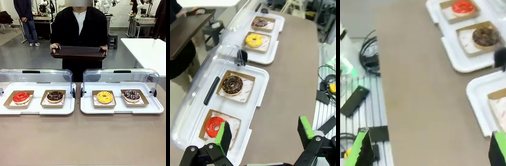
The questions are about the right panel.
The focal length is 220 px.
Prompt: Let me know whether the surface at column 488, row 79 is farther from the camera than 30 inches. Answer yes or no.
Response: no

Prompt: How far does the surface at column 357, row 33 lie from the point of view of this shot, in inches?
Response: That's 92 inches.

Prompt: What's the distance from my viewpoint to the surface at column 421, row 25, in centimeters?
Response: Somewhere near 88 centimeters.

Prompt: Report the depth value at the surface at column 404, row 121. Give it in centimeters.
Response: Approximately 63 centimeters.

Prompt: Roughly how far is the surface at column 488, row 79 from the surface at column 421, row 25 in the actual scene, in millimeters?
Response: That's roughly 390 millimeters.

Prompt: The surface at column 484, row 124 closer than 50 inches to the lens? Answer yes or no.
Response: yes

